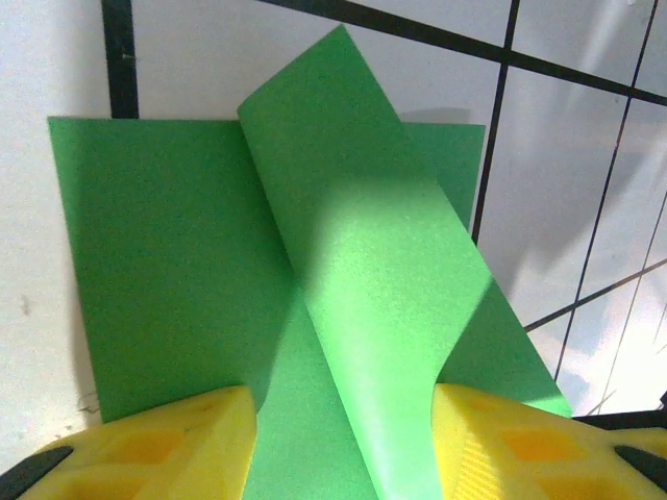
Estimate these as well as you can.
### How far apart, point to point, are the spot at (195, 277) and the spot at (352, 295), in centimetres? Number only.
3.0

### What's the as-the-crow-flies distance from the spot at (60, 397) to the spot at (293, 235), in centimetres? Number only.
4.8

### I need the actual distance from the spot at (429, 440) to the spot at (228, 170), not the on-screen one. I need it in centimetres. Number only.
7.3

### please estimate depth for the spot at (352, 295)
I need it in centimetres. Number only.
8.2

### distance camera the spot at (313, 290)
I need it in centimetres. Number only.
8.2

